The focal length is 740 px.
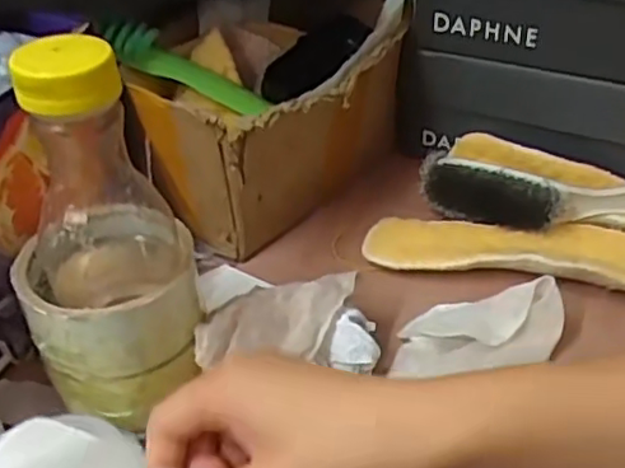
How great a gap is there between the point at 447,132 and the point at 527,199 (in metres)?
0.110

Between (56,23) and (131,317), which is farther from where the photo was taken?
(56,23)

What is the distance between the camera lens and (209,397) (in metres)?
0.288

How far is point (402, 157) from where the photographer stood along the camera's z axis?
1.920 feet

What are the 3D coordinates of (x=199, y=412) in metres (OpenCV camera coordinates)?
(-0.044, 0.070, 0.293)

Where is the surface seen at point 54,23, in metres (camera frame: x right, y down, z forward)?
(-0.149, -0.122, 0.448)

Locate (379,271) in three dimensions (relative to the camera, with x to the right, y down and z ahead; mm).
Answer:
(44, 25, 484)

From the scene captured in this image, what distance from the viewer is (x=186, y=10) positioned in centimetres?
53.4

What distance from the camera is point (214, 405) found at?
287mm

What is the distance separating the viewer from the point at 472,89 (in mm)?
538

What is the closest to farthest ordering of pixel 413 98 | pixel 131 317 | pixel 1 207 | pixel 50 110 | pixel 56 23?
pixel 50 110 → pixel 131 317 → pixel 1 207 → pixel 56 23 → pixel 413 98

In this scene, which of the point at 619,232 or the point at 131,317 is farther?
the point at 619,232

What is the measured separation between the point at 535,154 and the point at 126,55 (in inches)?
11.23

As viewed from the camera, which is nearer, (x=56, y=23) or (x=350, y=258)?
(x=56, y=23)

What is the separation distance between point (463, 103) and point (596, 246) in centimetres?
14.6

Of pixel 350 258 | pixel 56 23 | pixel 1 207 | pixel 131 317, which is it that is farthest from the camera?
pixel 350 258

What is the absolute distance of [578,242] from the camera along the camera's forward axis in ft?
1.576

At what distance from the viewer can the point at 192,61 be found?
20.46 inches

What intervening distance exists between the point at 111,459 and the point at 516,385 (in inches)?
7.29

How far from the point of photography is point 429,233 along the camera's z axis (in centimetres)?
50.7

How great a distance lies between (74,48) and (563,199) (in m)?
0.317

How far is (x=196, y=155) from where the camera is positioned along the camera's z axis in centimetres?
45.7

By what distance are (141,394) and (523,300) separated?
0.216 m
